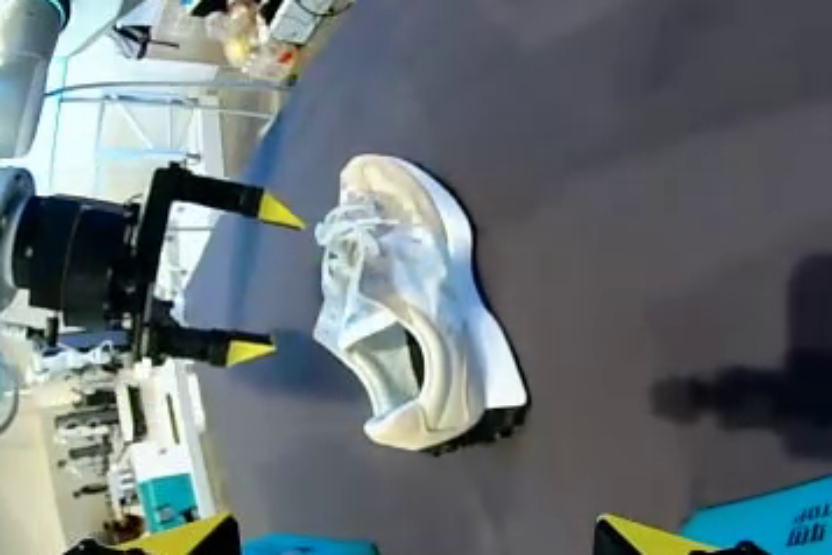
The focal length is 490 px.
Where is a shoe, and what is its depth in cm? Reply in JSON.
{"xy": [404, 315], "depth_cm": 35.5}
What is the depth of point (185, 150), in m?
3.237
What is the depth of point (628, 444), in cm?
31.8
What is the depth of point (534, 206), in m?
0.366
